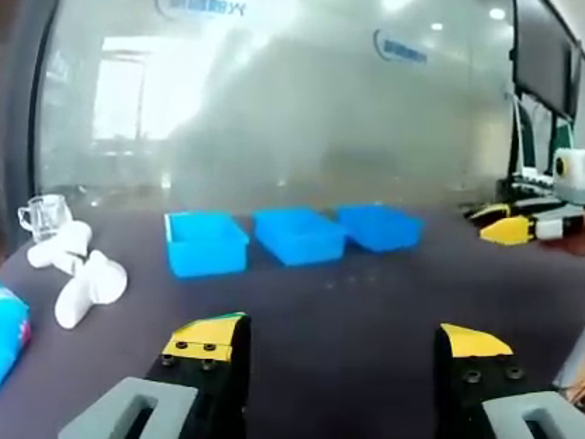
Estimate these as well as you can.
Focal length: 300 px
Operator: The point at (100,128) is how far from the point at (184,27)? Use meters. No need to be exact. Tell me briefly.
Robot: roughly 0.31 m
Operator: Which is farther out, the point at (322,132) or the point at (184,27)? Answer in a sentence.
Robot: The point at (322,132) is more distant.
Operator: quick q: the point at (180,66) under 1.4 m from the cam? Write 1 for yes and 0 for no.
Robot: 1
